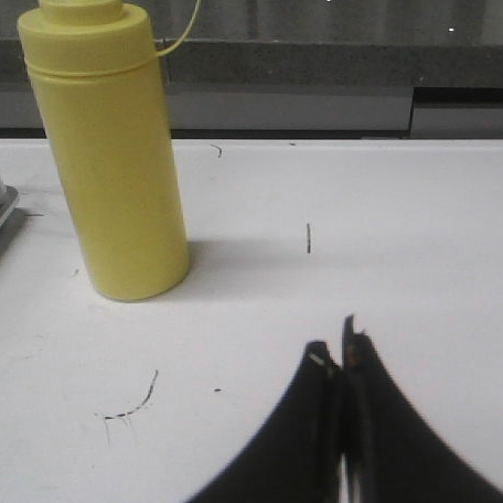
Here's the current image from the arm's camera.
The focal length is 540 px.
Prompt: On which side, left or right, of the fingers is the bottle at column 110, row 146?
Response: left

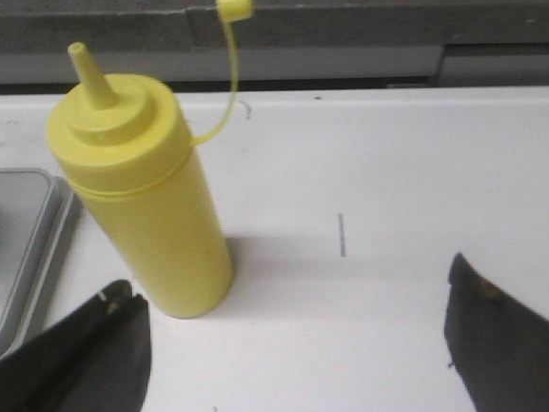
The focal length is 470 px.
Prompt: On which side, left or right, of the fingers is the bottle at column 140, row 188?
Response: left

